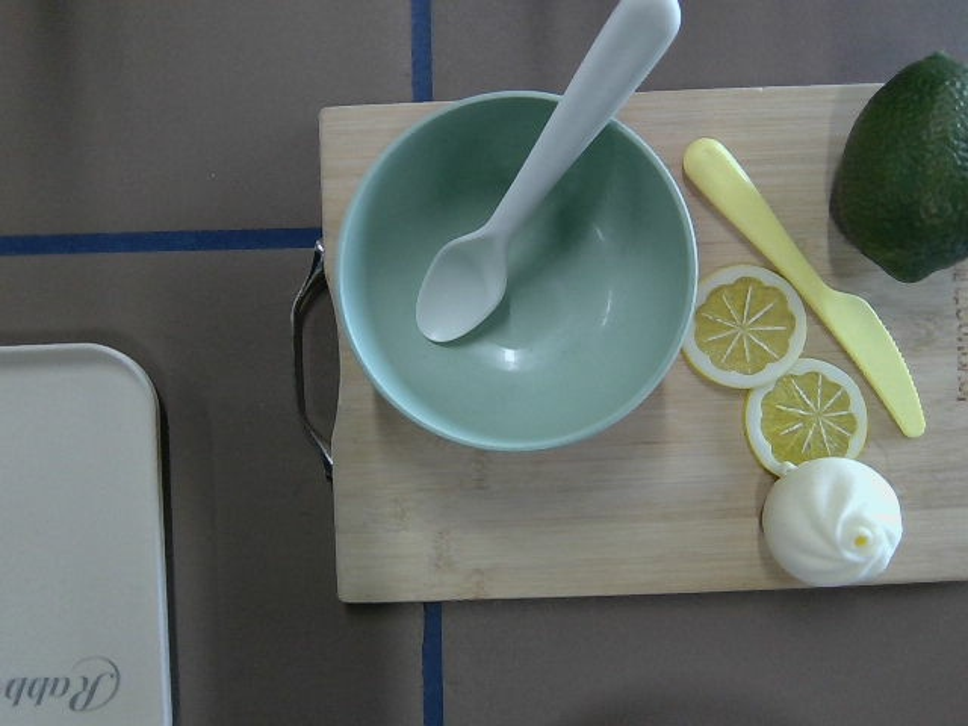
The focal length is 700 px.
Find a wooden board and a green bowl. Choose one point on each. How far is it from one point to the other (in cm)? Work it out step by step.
Wooden board: pixel (646, 507), depth ≈ 34.1 cm
Green bowl: pixel (583, 336), depth ≈ 30.9 cm
Difference across the image ≈ 9.0 cm
Depth difference = 34.1 − 30.9 = 3.2 cm
Total distance = √(difference across the image² + depth difference²) = √(9.0² + 3.2²) = 9.6 cm
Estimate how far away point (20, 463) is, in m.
0.353
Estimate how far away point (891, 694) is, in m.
0.347
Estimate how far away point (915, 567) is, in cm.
34.4
